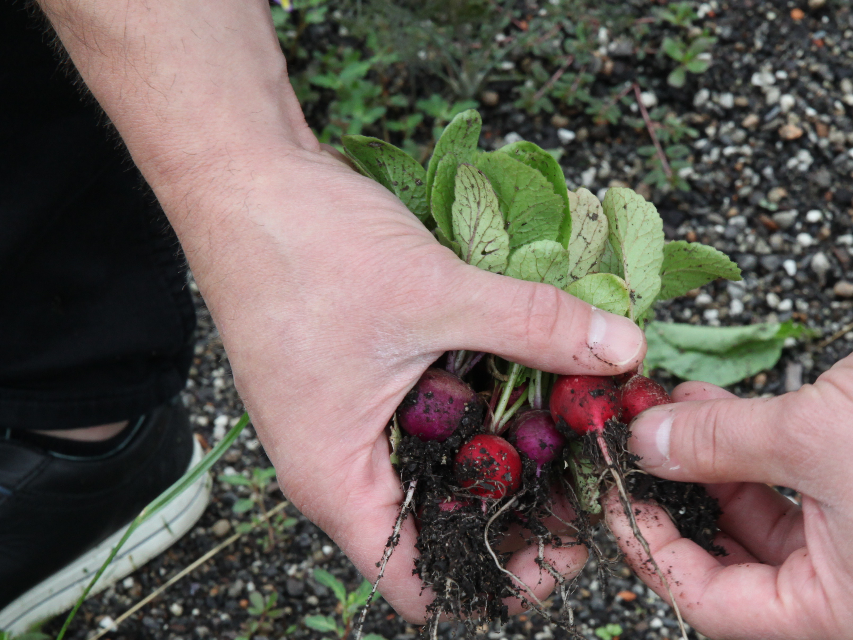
Input: the depth at the bunch of radish?
Output: approx. 18.7 inches
Input: How far into the scene is the spot at pixel [831, 613], counting from the camera?
Output: approx. 16.6 inches
Input: Looking at this photo, what's the depth of the spot at pixel [296, 418]?
Output: approx. 16.5 inches
Input: How far are the bunch of radish located at [506, 407] and the spot at pixel [296, 418] from each other?
Output: approx. 3.4 inches
Input: Which one is closer up, the spot at pixel [762, 345] or the spot at pixel [270, 394]?
Output: the spot at pixel [270, 394]
